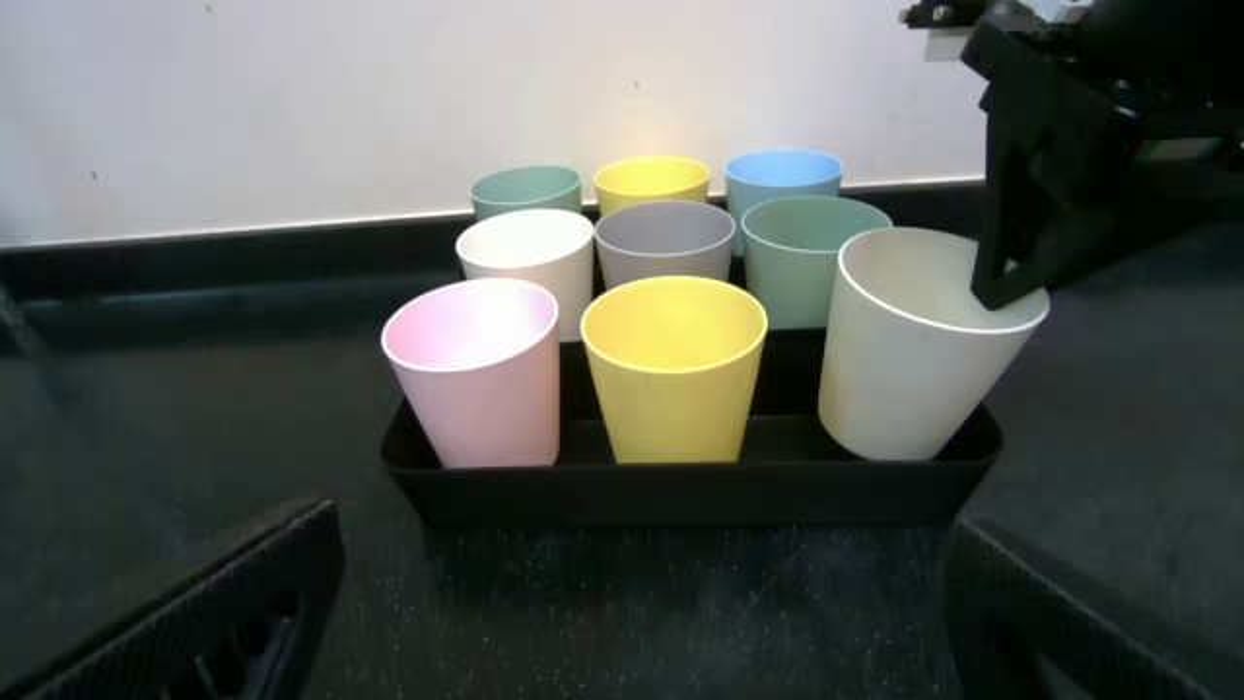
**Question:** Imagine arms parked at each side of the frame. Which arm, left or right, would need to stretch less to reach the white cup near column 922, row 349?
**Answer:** right

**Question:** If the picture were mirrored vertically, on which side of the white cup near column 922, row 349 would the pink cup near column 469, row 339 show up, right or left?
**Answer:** left

